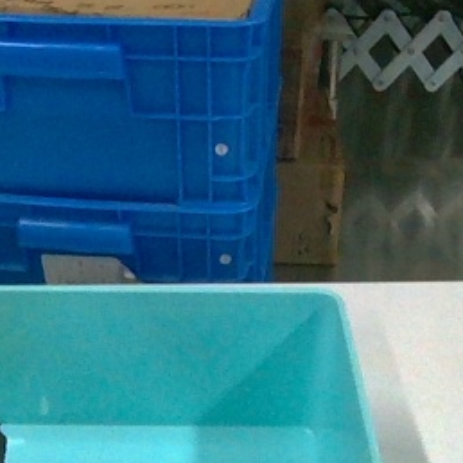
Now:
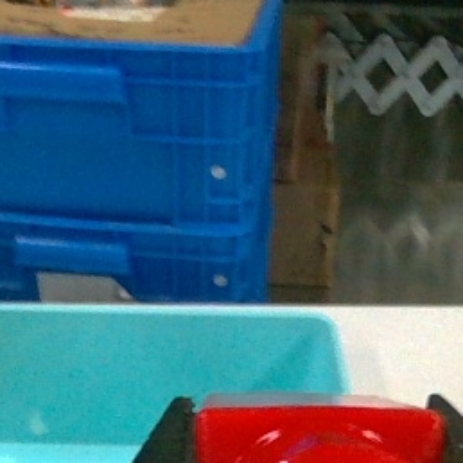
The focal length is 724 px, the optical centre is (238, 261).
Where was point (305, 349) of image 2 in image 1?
[314, 325]
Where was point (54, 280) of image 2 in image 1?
[58, 262]
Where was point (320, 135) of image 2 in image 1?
[323, 112]
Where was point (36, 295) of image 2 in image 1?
[41, 276]
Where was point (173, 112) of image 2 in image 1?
[174, 88]
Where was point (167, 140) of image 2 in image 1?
[169, 118]
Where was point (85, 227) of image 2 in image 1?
[87, 207]
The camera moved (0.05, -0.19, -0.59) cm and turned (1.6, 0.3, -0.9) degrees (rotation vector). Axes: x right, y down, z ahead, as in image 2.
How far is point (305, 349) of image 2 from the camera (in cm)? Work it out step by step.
In image 1: (314, 325)
Lens distortion: small
Corrected for the turn = (314, 325) rotated by (-1.6, -0.3, 0.9) degrees = (309, 347)
Disparity in x = 309 - 305 = 4 px, too small to triangulate
Depth ~ 42.5 cm
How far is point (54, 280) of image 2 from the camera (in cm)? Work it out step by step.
In image 1: (58, 262)
Lens distortion: small
Corrected for the turn = (58, 262) rotated by (-1.6, -0.3, 0.9) degrees = (54, 279)
Disparity in y = 279 - 280 = -1 px, too small to triangulate
Depth ~ 68.3 cm
